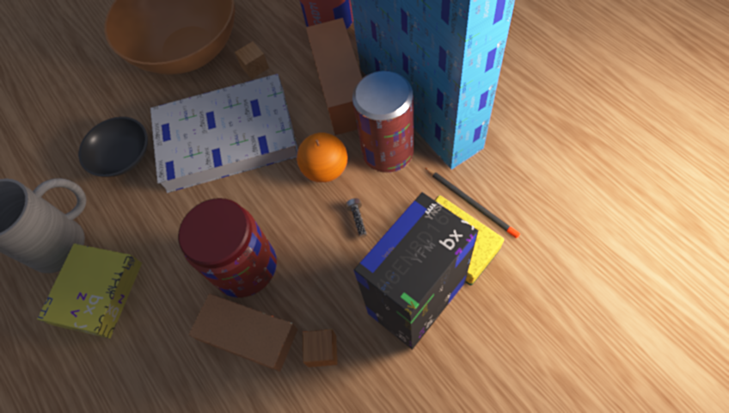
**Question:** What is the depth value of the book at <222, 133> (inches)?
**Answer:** 26.9 inches

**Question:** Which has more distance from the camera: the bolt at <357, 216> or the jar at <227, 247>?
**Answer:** The bolt

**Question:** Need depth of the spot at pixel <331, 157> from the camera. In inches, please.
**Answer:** 24.6 inches

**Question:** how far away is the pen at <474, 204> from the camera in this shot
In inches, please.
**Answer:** 24.7 inches

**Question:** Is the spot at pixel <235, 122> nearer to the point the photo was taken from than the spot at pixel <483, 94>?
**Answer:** Nope

